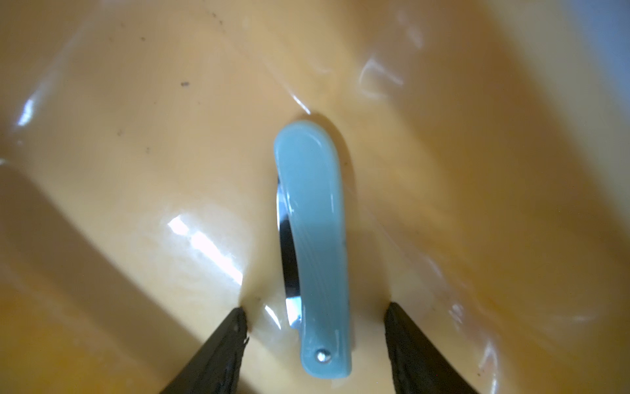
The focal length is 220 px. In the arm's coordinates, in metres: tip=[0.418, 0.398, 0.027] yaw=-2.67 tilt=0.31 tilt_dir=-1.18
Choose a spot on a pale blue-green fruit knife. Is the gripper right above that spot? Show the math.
Pale blue-green fruit knife: pixel (309, 199)
Going straight down, the gripper lands at: (313, 319)
Error right in the image ≈ -0.001 m
Error up in the image ≈ 0.050 m
Image right, in the arm's axes = (cos(yaw), sin(yaw)) = (cos(-2.67), sin(-2.67)) = (-0.891, -0.454)
Image up, in the arm's axes = (-sin(yaw), cos(yaw)) = (0.454, -0.891)
Move = error right * image right + error up * image up = -0.001 * (-0.891, -0.454) + 0.050 * (0.454, -0.891) = (0.024, -0.044) m
New position = tip + move = (0.418, 0.398) + (0.024, -0.044) = (0.442, 0.354) m
Distance to move = sqrt(0.024^2 + (-0.044)^2) = 0.050 m
Lined up (within 0.02 m)? 0.050 >= 0.02, so no
